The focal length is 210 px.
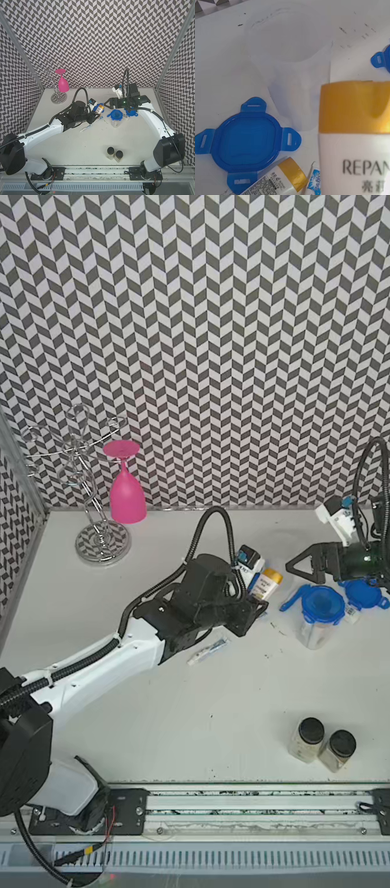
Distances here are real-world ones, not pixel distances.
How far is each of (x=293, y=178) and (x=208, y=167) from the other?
11.2 cm

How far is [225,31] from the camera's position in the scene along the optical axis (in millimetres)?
430

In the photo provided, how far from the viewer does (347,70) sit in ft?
1.20

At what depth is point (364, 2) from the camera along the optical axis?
46.3cm

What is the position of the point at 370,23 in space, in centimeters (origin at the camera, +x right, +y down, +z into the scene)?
(16.4, -14.7, 42.6)

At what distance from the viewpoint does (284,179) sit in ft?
0.85

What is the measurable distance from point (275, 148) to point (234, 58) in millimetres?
174

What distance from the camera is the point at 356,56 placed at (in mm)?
380

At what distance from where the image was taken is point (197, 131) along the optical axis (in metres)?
0.33

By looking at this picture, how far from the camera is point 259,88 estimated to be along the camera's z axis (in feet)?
1.19

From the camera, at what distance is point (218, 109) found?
1.147 feet

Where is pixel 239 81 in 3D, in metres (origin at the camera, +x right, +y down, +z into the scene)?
(-0.076, -0.021, 0.373)

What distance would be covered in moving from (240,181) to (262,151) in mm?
41

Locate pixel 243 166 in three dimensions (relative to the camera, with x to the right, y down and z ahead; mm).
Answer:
(-57, 83, 291)

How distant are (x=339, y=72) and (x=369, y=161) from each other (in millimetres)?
305

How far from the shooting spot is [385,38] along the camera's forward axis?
399 millimetres

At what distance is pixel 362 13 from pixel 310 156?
315 millimetres
